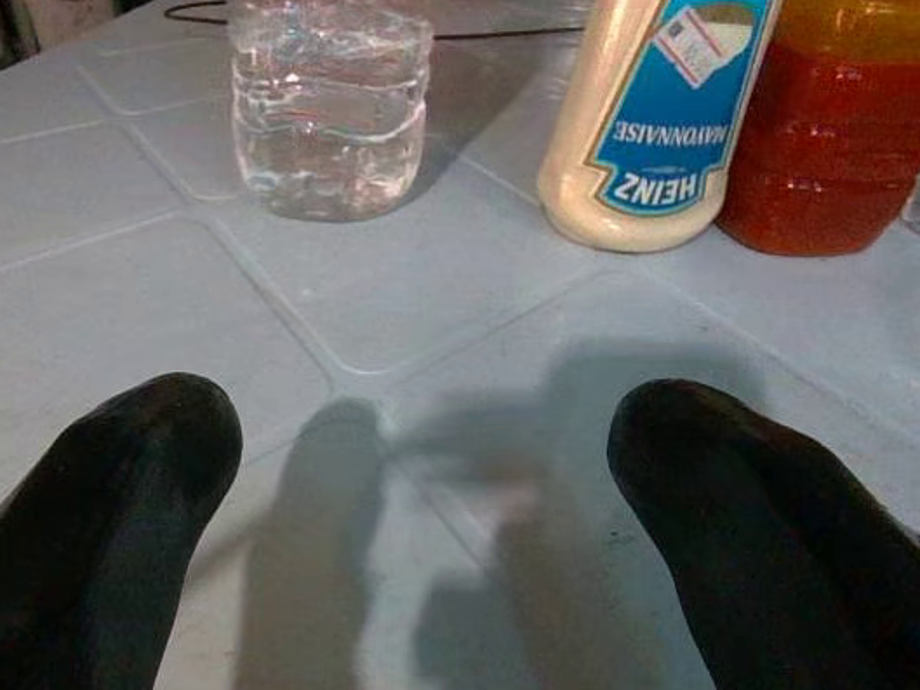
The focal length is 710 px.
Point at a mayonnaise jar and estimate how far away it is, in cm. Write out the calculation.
Position in the image: (670, 101)
Edges: (573, 64), (745, 114)
Size in pixels = sqrt((745 - 573)^2 + (114 - 64)^2) = 179 px
True size: about 5.3 cm
Distance from the camera = focal length * true size / size in pixels = 710 * 5.3 / 179 = 21.0 cm
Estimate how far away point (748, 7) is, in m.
0.181
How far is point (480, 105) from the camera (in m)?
0.326
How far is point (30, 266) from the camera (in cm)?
20.5
